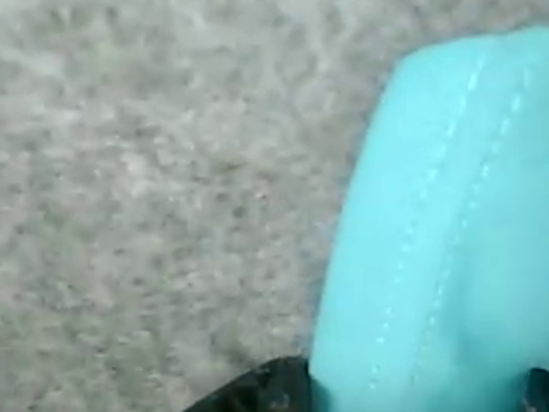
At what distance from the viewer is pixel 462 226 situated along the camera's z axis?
0.10m

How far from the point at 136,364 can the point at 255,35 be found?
0.171ft

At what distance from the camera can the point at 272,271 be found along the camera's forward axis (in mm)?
110

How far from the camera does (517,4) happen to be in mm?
93

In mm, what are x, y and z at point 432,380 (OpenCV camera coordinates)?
(23, 25, 108)

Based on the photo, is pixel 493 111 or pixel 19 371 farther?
pixel 19 371

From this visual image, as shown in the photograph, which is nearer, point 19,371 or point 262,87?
point 262,87

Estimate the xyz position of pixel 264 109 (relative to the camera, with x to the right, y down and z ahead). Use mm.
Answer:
(-1, -12, 101)

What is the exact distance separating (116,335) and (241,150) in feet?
0.11

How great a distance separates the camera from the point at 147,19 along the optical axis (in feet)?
0.32

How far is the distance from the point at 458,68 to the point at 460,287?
3.0 centimetres

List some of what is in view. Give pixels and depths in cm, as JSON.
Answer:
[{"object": "teal sleeve", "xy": [481, 288], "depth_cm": 10.5}]

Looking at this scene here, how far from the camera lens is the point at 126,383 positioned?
11.9 cm

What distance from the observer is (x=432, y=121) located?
0.10 m

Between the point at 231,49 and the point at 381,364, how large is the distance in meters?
0.05

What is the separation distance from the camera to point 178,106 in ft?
0.34

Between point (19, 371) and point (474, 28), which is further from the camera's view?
point (19, 371)

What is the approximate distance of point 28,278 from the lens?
0.11m
